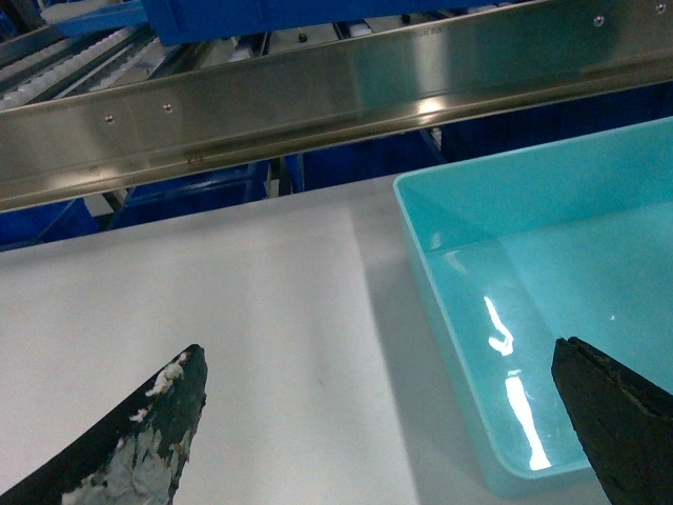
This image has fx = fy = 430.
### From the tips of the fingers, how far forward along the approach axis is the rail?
36.8 centimeters ahead.

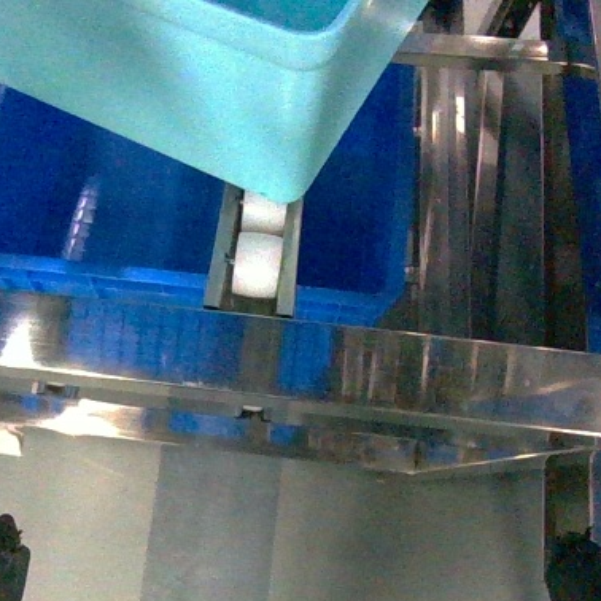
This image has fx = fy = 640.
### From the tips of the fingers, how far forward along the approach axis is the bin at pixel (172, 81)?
21.7 centimeters ahead.

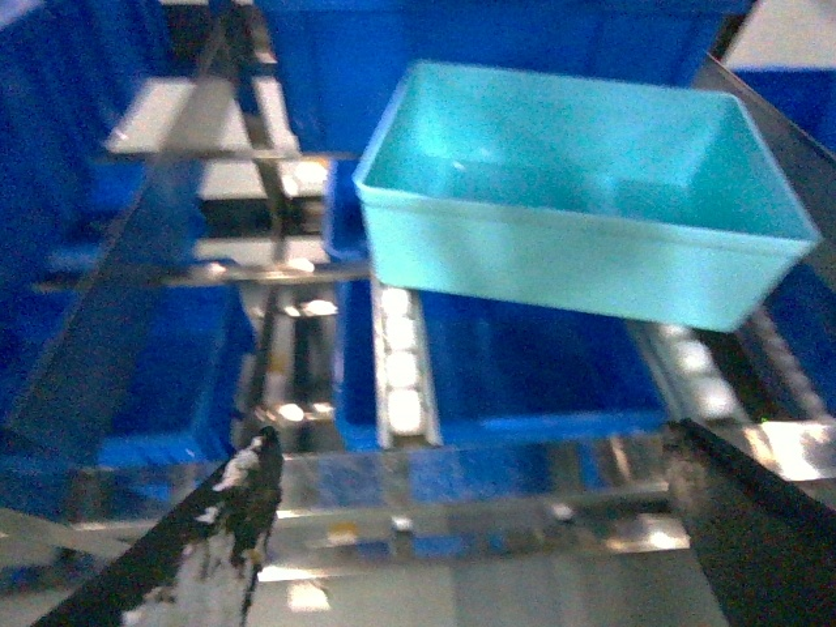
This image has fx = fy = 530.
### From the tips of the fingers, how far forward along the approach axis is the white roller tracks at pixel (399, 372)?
24.7 centimeters ahead.

